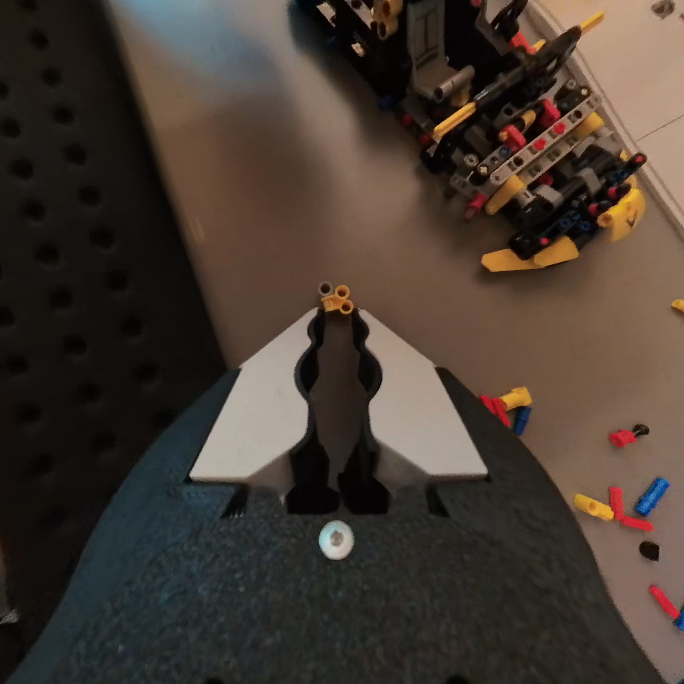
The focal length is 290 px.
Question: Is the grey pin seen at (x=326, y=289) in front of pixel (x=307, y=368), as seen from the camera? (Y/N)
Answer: N

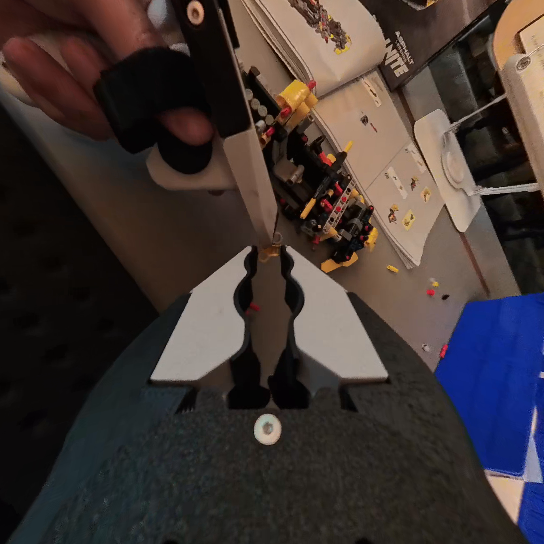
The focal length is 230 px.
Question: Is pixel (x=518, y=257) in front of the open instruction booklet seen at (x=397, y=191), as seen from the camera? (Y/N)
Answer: N

